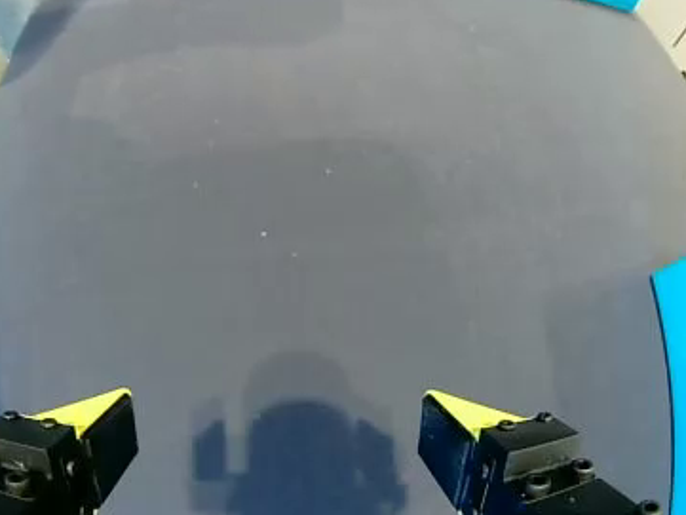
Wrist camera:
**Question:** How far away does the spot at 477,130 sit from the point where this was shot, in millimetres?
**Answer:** 324 mm

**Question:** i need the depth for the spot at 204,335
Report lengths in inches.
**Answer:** 9.8 in

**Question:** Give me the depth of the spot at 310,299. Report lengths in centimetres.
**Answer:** 26.5 cm

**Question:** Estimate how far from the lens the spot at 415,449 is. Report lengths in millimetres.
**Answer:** 239 mm

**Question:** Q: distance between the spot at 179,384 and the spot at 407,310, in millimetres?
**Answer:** 160 mm

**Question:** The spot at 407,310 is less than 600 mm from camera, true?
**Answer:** yes

